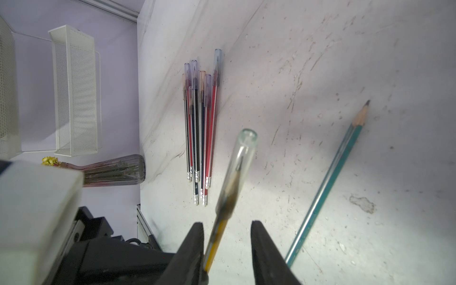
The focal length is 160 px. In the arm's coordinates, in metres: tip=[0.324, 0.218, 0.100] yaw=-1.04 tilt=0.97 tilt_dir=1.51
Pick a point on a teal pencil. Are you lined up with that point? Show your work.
Teal pencil: pixel (355, 128)
Where the gripper would land, going straight down: (226, 230)
Error right in the picture ~ 0.045 m
Error up in the picture ~ 0.058 m
Picture right, in the arm's axes = (cos(yaw), sin(yaw)) = (cos(-1.04), sin(-1.04)) = (0.506, -0.862)
Picture up, in the arm's axes = (-sin(yaw), cos(yaw)) = (0.862, 0.506)
Move = error right * picture right + error up * picture up = 0.045 * (0.506, -0.862) + 0.058 * (0.862, 0.506) = (0.073, -0.009) m
New position = tip + move = (0.324, 0.218) + (0.073, -0.009) = (0.397, 0.209) m
Length of the move = sqrt(0.073**2 + (-0.009)**2) = 0.074 m
Lined up (within 0.02 m)? 0.074 >= 0.02, so no
